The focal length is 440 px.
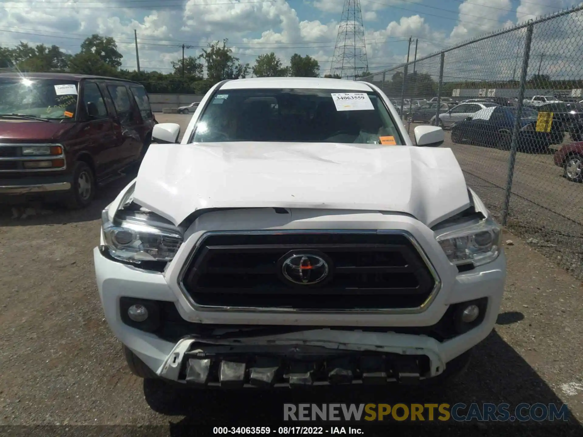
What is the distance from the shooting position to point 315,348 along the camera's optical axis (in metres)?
2.02

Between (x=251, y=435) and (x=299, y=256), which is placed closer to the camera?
(x=299, y=256)

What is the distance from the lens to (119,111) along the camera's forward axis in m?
7.96

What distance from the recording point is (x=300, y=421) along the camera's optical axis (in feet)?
8.00

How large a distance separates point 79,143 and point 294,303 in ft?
18.1

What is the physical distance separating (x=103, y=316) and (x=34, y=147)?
3.44 meters

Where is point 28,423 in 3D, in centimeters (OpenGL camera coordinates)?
(-142, -111, -239)

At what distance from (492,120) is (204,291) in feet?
23.3

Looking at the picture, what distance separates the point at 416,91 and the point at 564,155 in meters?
3.90

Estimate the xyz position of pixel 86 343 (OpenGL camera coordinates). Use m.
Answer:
(-1.46, -0.89, -3.14)

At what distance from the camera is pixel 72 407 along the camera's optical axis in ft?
8.25

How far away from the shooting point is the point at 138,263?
2084mm

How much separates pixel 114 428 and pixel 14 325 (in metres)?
1.59

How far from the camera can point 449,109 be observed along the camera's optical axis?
34.9 feet

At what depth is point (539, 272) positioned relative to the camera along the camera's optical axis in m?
4.50

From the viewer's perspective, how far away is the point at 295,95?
3842mm

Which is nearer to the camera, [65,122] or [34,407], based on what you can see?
[34,407]

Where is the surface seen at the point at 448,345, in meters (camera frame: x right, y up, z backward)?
(0.74, -0.60, -2.08)

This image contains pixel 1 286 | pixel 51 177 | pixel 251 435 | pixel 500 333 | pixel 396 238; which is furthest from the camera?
pixel 51 177

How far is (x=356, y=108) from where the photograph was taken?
3.71 metres

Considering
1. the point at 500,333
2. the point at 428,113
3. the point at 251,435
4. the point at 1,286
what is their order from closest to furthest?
1. the point at 251,435
2. the point at 500,333
3. the point at 1,286
4. the point at 428,113

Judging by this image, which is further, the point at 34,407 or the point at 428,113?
the point at 428,113

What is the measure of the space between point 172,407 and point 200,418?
199 millimetres
